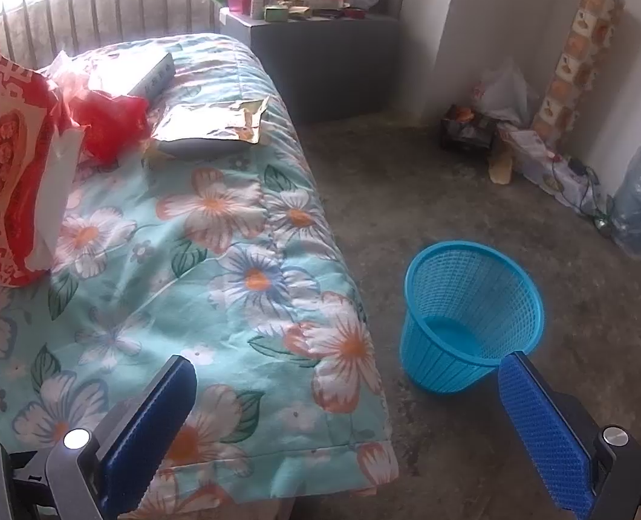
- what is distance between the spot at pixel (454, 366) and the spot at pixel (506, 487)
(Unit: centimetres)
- 29.9 cm
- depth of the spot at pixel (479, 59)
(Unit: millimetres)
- 1208 mm
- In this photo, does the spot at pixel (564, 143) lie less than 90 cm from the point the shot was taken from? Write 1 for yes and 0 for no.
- 0
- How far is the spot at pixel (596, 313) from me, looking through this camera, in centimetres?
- 81.0 cm
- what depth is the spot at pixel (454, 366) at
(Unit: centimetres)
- 54.0 cm
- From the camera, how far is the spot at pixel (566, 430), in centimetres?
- 6.5 cm
